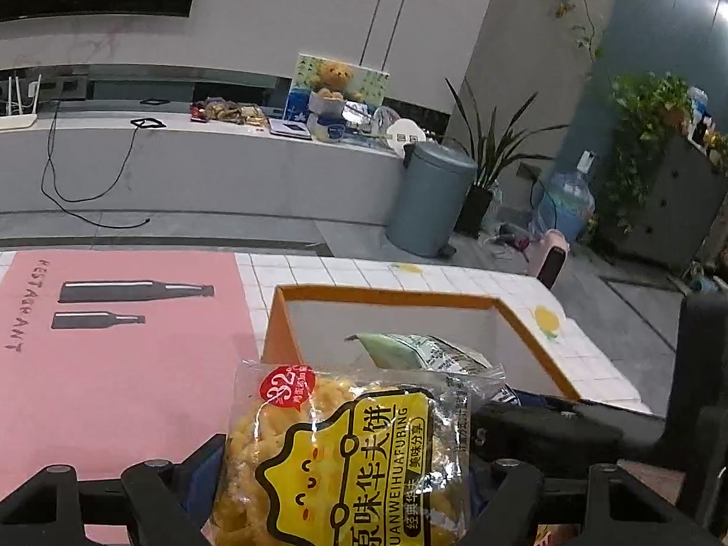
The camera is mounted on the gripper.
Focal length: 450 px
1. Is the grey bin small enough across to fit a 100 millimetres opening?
no
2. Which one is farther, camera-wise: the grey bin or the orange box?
The grey bin is more distant.
